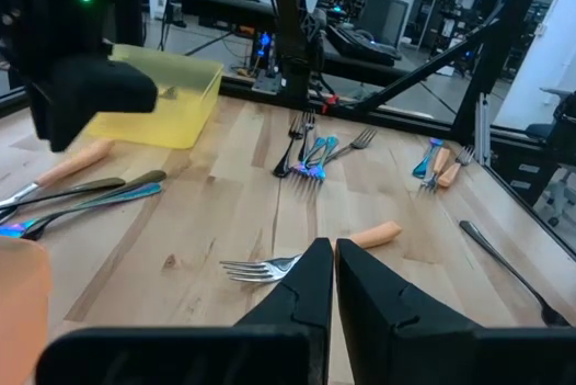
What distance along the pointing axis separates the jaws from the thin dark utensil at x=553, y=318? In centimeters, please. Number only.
17.0
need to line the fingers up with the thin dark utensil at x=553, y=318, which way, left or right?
right
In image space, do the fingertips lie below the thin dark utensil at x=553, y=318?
no
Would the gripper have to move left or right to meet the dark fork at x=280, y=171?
left
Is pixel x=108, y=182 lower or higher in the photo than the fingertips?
higher
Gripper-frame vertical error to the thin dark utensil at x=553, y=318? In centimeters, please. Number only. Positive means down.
16.7
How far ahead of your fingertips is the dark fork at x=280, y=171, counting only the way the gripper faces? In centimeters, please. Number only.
35.3
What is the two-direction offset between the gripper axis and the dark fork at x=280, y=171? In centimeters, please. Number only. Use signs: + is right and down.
-3.9, 8.1
